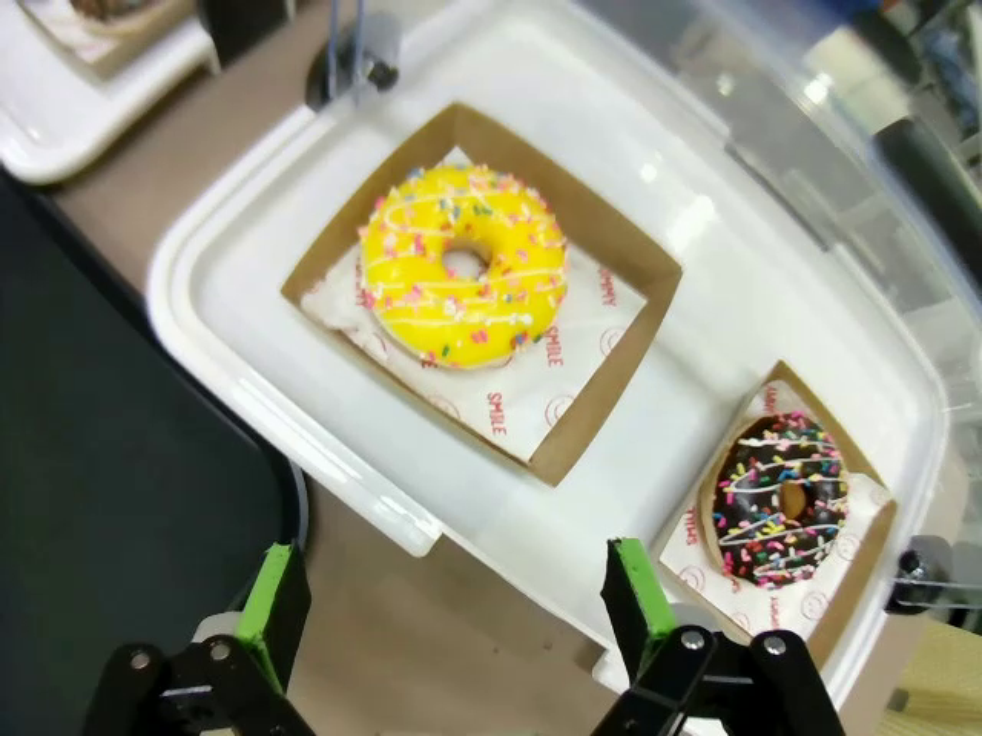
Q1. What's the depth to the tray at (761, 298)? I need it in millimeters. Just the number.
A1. 313

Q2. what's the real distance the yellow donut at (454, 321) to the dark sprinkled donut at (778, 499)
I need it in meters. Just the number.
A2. 0.181

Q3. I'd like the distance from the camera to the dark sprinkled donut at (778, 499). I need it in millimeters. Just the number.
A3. 249

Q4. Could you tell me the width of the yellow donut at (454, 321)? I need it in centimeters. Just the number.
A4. 8.9

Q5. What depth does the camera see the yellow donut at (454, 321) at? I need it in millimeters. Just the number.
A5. 227

